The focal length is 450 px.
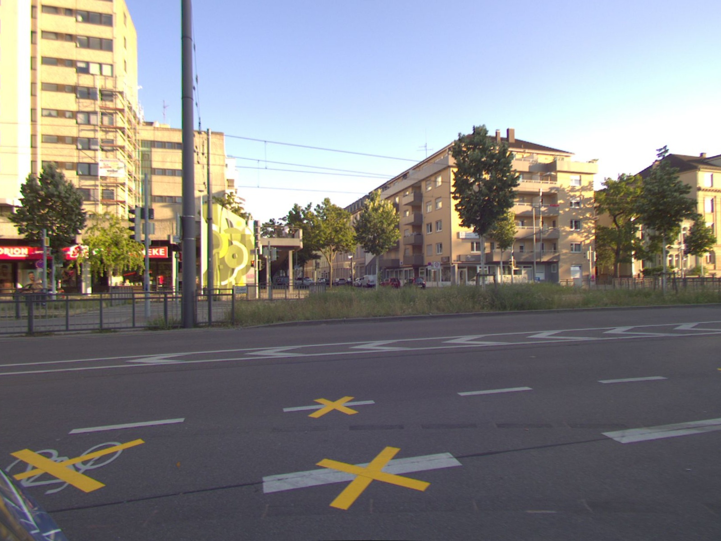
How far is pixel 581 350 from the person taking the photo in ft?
25.6

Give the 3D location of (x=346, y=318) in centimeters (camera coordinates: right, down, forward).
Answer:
(-37, 131, 1250)

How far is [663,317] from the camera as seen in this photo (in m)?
12.4

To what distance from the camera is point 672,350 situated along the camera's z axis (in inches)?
300

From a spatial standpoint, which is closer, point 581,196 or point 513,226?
point 513,226

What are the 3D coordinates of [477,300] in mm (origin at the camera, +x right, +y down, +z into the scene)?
(3882, 965, 14784)

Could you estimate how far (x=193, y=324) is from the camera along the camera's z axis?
11.5 metres

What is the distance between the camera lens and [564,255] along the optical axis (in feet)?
181

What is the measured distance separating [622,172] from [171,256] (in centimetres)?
5153

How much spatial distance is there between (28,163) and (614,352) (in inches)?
2322

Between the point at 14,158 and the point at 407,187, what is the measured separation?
1795 inches

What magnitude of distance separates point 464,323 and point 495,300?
3.70 metres

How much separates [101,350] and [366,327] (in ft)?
18.9

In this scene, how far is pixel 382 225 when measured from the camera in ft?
86.6

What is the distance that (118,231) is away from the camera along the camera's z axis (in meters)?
35.5

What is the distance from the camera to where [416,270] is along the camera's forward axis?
6367 cm

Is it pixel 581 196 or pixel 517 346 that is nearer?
pixel 517 346

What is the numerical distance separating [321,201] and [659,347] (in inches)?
1673

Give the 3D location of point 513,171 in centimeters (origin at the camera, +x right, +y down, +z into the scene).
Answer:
(521, -329, 1517)

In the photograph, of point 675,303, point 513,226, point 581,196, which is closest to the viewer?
point 675,303

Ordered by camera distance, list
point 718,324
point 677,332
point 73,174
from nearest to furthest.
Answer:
1. point 677,332
2. point 718,324
3. point 73,174

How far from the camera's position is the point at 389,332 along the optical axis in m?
10.4

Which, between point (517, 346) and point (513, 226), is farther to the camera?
point (513, 226)
